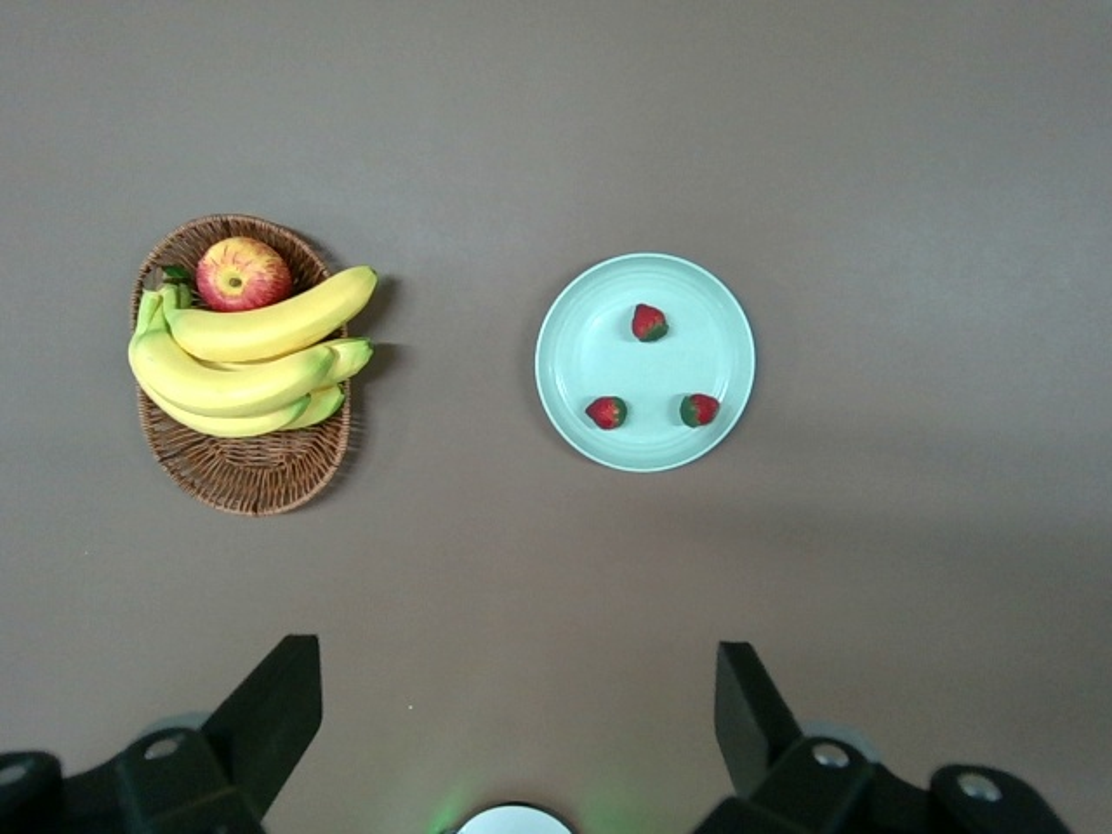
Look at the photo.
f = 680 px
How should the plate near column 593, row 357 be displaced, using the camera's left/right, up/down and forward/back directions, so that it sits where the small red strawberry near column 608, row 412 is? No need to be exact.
Right by 1in, down by 2in, back by 1in.
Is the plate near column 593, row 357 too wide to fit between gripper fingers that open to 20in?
No.
